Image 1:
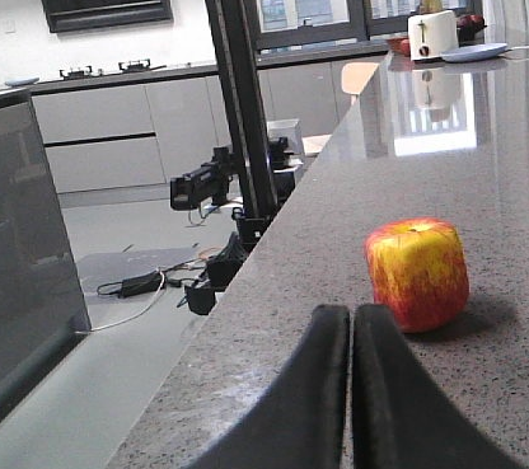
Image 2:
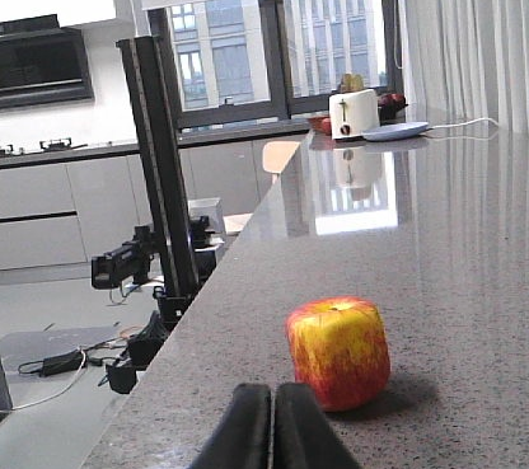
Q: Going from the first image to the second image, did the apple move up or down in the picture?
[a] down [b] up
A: [a] down
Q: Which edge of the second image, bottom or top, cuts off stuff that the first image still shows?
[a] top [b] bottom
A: [b] bottom
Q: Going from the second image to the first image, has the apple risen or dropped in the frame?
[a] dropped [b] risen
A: [b] risen
